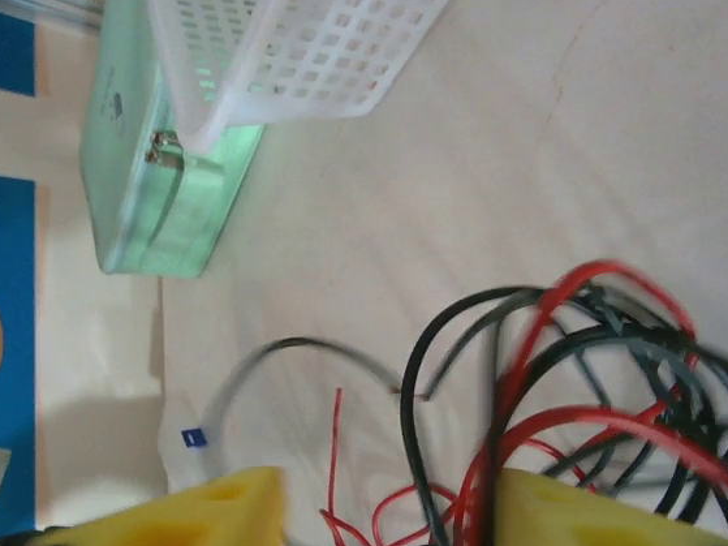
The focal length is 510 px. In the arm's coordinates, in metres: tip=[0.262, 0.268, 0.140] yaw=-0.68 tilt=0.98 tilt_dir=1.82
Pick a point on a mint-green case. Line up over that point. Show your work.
Mint-green case: pixel (159, 200)
Going straight down, the gripper lands at: (664, 424)
Error right in the image ≈ -0.364 m
Error up in the image ≈ 0.139 m
Image right, in the arm's axes = (cos(yaw), sin(yaw)) = (cos(-0.68), sin(-0.68)) = (0.778, -0.629)
Image up, in the arm's axes = (-sin(yaw), cos(yaw)) = (0.629, 0.778)
Move = error right × image right + error up × image up = -0.364 × (0.778, -0.629) + 0.139 × (0.629, 0.778) = (-0.196, 0.337) m
New position = tip + move = (0.262, 0.268) + (-0.196, 0.337) = (0.066, 0.605) m
Distance to move = √((-0.196)² + 0.337²) = 0.390 m
Lined up to begin with (within 0.02 m)? 0.390 ≥ 0.02, so no
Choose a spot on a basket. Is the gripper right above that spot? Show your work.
Basket: pixel (261, 59)
Going straight down, the gripper lands at: (664, 424)
Error right in the image ≈ -0.115 m
Error up in the image ≈ 0.140 m
Image right, in the arm's axes = (cos(yaw), sin(yaw)) = (cos(-0.68), sin(-0.68)) = (0.778, -0.629)
Image up, in the arm's axes = (-sin(yaw), cos(yaw)) = (0.629, 0.778)
Move = error right × image right + error up × image up = -0.115 × (0.778, -0.629) + 0.140 × (0.629, 0.778) = (-0.001, 0.181) m
New position = tip + move = (0.262, 0.268) + (-0.001, 0.181) = (0.261, 0.449) m
Distance to move = √((-0.001)² + 0.181²) = 0.181 m
Lined up (within 0.02 m)? 0.181 ≥ 0.02, so no
